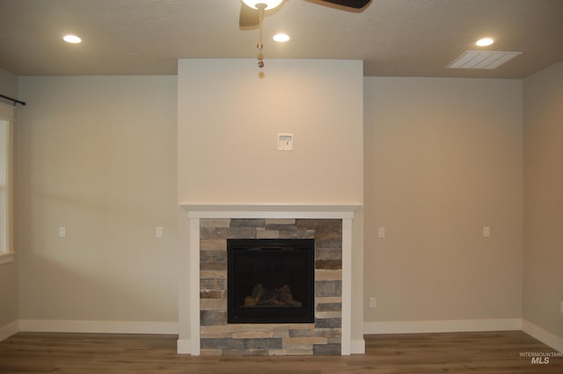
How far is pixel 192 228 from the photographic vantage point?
11.2 ft

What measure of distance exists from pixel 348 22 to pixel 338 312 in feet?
8.25

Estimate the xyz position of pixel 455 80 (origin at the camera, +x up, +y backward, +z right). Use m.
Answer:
(1.19, -4.04, 1.94)

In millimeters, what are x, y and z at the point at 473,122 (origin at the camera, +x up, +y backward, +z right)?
(724, -4055, 2151)

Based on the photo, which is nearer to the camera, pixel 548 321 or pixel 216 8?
pixel 216 8

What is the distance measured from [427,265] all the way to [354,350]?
128cm

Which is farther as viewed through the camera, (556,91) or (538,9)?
(556,91)

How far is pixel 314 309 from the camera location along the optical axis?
342 cm

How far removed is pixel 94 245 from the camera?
3.97 m

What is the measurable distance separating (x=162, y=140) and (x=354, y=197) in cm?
216

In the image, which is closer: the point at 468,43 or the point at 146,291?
the point at 468,43

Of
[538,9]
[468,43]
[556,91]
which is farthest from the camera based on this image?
[556,91]

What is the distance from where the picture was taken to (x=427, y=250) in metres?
4.01

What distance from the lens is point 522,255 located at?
4070mm

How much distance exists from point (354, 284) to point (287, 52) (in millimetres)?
2266

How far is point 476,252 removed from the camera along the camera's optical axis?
4035mm

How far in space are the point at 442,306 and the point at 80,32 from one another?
4.37 meters

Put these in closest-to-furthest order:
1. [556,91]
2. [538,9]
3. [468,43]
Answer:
1. [538,9]
2. [468,43]
3. [556,91]

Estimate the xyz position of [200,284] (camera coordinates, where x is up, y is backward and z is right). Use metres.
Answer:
(-0.92, -3.42, -0.77)

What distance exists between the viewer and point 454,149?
159 inches

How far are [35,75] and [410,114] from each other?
13.6 feet

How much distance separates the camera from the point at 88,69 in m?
3.77

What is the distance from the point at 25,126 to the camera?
3986mm
